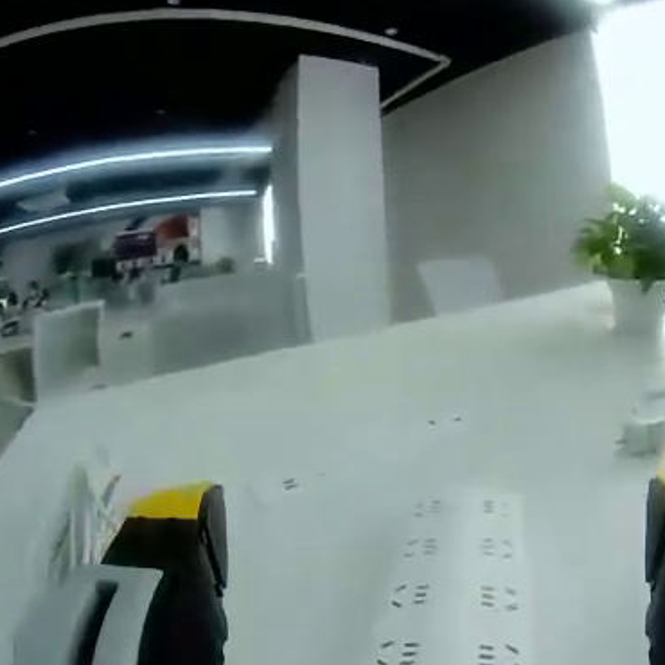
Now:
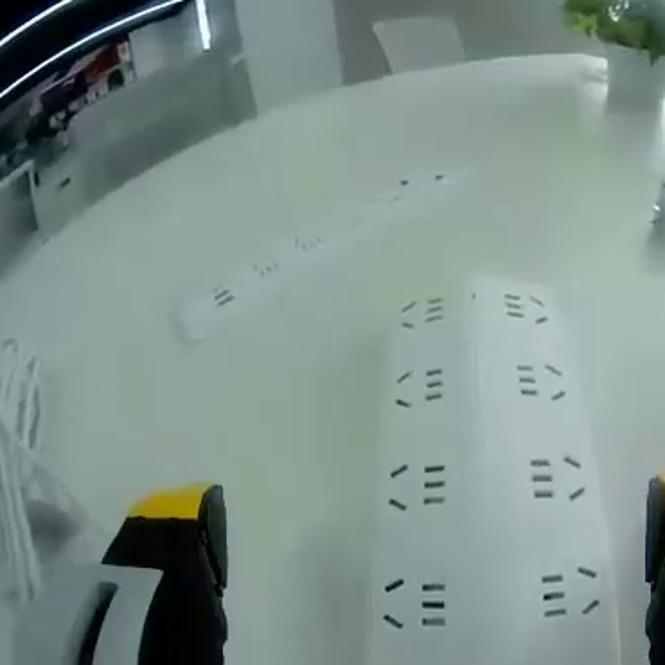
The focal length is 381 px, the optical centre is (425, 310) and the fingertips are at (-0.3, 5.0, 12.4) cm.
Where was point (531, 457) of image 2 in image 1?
[482, 584]
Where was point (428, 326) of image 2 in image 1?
[431, 515]
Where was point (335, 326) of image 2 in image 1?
[366, 514]
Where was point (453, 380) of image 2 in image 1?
[441, 544]
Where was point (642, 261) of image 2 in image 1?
[606, 476]
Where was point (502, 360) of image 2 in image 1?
[474, 535]
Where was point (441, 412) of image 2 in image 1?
[430, 560]
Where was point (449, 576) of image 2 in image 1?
[422, 639]
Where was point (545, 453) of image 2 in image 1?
[492, 584]
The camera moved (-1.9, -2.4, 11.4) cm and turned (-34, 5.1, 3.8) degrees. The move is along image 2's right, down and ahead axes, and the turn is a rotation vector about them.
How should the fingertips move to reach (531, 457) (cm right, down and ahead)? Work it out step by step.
In image 1: (482, 584)
Lens distortion: too large to triangulate
Estimated depth ≈ 13.4 cm
Right of the camera ≈ 4.0 cm
Down from the camera ≈ 5.6 cm
Offset = (right, down, depth) - fingertips = (4.0, 5.6, 13.4) - (-0.3, 5.0, 12.4) = (4.3, 0.6, 1.0) cm
If I closed now, would that point be between the fingertips? maybe
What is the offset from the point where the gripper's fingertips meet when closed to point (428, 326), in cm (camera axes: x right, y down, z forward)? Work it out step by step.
In image 1: (431, 515)
Lens distortion: too large to triangulate
Estimated depth ≈ 19.7 cm
Right of the camera = (x - centre x) × depth / focal length = (428 - 425) × 19.7 / 381 = 0.2 cm
Down from the camera = (y - centre y) × depth / focal length = (326 - 310) × 19.7 / 381 = 0.8 cm
Offset = (right, down, depth) - fingertips = (0.2, 0.8, 19.7) - (-0.3, 5.0, 12.4) = (0.5, -4.2, 7.3) cm
If I closed now, would that point be between the fingertips? no
